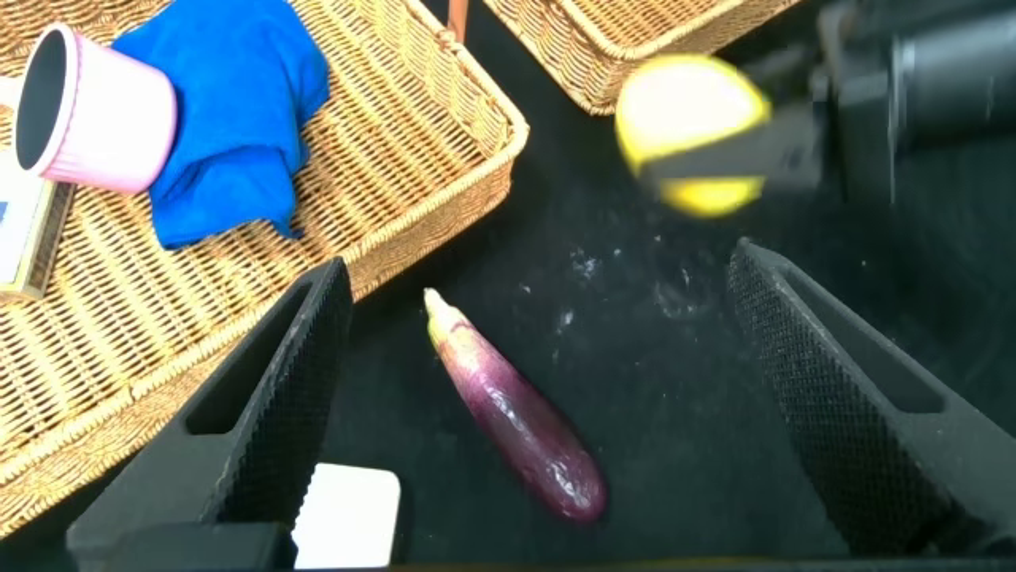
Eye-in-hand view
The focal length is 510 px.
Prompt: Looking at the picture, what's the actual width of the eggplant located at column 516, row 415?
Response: About 3.8 centimetres

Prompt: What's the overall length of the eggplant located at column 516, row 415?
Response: About 17.1 centimetres

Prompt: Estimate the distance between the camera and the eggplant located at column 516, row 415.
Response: About 30.0 centimetres

